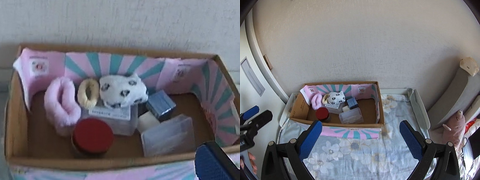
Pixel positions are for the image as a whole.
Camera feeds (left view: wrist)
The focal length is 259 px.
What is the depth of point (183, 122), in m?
0.369
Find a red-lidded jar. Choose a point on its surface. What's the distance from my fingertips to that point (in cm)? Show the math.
Where the fingertips would meet: at (87, 150), depth ≈ 13.1 cm
Red-lidded jar: at (92, 137), depth ≈ 34.0 cm
Ahead = object depth − fingertip depth = 34.0 − 13.1 = 20.9 cm
Right of the fingertips ≈ 0.7 cm
Down from the fingertips ≈ 3.8 cm
Total distance = √(ahead² + right² + down²) = √(20.9² + 0.7² + 3.8²) = 21.3 cm
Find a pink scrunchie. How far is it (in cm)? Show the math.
Position in the image: (61, 103)
Edge pixels: (54, 79), (69, 136)
Size in pixels = √((69 − 54)² + (136 − 79)²) = 59 px
Real size ≈ 8.6 cm
Depth = focal length × real size / size in pixels = 259 × 8.6 / 59 = 37.8 cm
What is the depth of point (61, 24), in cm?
35.4
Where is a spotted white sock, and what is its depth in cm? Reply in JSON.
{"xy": [124, 88], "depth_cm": 38.7}
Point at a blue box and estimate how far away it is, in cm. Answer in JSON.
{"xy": [161, 103], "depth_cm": 40.7}
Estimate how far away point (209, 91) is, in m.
0.418
